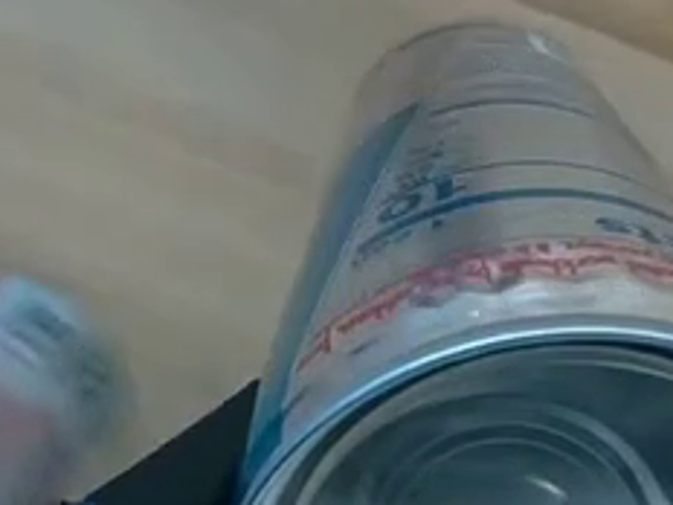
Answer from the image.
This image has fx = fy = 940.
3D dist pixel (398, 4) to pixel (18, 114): 11 cm
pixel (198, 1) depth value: 25 cm
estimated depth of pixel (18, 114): 27 cm
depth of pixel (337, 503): 7 cm
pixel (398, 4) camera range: 24 cm
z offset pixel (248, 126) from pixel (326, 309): 18 cm
